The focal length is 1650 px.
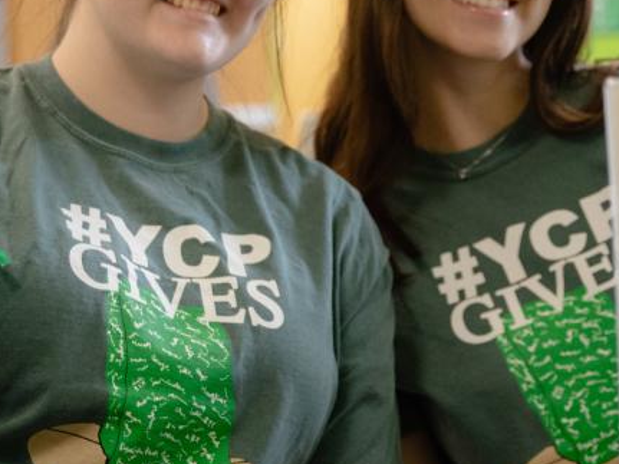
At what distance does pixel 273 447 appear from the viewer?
1.44 m

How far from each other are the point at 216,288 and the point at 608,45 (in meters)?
3.92

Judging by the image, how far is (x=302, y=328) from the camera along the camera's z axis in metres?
1.49

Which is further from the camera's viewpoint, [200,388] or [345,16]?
[345,16]

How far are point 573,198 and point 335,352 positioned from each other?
15.7 inches

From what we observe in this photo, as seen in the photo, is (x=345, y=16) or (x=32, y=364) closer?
(x=32, y=364)

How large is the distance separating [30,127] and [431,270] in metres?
0.50

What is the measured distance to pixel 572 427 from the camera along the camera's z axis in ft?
5.63

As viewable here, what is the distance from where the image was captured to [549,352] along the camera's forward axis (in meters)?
1.73

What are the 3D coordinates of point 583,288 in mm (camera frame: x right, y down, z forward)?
(291, 59, 1752)

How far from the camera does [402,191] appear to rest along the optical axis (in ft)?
6.18

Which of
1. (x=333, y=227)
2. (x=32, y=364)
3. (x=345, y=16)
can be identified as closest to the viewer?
(x=32, y=364)

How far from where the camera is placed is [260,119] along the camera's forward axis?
481 cm

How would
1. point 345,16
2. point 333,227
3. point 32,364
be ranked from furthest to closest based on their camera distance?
point 345,16 → point 333,227 → point 32,364

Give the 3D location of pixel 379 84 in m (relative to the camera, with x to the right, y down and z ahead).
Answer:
(0.08, -0.17, 1.94)

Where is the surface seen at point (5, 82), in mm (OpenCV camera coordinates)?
(-291, -143, 1573)

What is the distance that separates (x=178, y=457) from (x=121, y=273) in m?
0.16

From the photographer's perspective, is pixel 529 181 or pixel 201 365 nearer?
pixel 201 365

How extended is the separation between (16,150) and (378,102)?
0.59 m

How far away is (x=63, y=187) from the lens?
4.81 ft

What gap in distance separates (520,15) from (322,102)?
0.93 feet

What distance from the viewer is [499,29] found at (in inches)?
73.6

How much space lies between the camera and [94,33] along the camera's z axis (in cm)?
155
